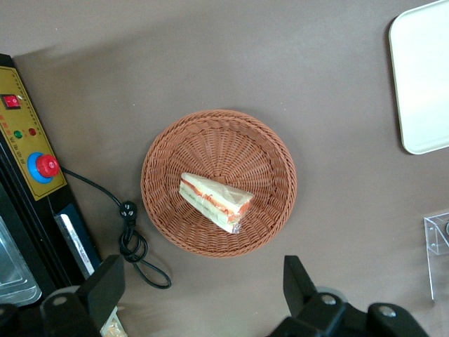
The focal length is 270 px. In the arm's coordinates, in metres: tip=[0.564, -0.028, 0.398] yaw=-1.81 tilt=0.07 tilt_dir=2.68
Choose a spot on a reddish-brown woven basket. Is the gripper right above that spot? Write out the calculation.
Reddish-brown woven basket: at (225, 147)
Where the gripper would land: (222, 152)
Error right in the image ≈ 0.008 m
Error up in the image ≈ 0.011 m
Image right, in the arm's axes = (cos(yaw), sin(yaw)) = (cos(-1.81), sin(-1.81)) = (-0.237, -0.972)
Image up, in the arm's axes = (-sin(yaw), cos(yaw)) = (0.972, -0.237)
Move = error right × image right + error up × image up = 0.008 × (-0.237, -0.972) + 0.011 × (0.972, -0.237) = (0.009, -0.010) m
New position = tip + move = (0.564, -0.028) + (0.009, -0.010) = (0.573, -0.038) m
Distance to move = √(0.009² + (-0.010)²) = 0.013 m
Lined up (within 0.02 m)? 0.013 < 0.02, so yes
